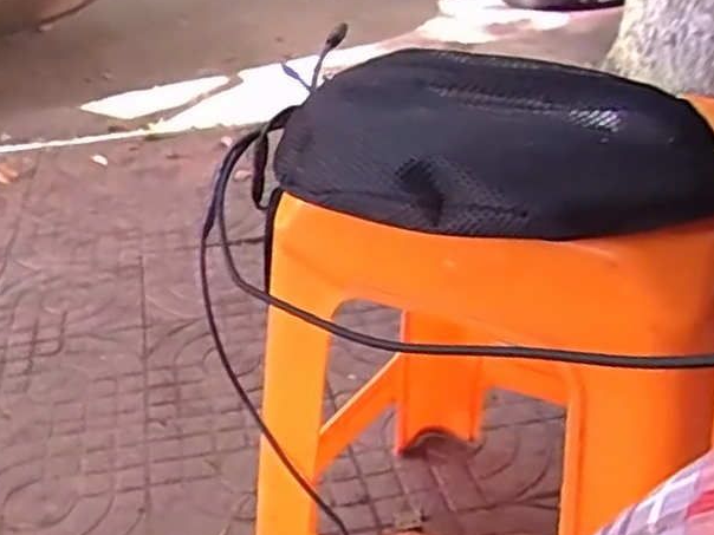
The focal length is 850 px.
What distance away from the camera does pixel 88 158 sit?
2.103 m

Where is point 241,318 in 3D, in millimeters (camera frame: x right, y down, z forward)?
(-184, 81, 1349)

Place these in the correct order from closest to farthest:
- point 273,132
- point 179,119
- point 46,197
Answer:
point 273,132 → point 46,197 → point 179,119

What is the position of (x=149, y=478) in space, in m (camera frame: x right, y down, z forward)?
(-0.249, 0.254, 1.008)

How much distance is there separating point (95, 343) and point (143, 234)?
397 millimetres

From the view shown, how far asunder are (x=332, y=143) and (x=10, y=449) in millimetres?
745

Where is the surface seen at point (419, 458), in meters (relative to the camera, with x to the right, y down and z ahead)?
(0.076, 0.235, 1.050)

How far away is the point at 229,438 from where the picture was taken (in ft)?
3.536

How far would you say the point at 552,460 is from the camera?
1034mm

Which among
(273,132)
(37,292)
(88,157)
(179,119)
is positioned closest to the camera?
(273,132)

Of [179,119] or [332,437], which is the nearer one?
[332,437]

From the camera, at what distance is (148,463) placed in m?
1.035

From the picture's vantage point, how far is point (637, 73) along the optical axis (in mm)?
2015

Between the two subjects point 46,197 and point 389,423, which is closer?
point 389,423

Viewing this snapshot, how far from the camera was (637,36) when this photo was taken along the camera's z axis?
2.034m

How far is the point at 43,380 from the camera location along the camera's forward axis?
3.927ft

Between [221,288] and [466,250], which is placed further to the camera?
[221,288]

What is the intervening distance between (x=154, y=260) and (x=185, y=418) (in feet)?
1.621

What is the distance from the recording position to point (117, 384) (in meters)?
1.187

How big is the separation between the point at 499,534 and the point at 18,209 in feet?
4.246

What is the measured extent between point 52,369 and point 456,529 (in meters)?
0.639

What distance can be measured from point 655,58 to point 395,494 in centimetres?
141.6

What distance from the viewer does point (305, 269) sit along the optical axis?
1.945 ft
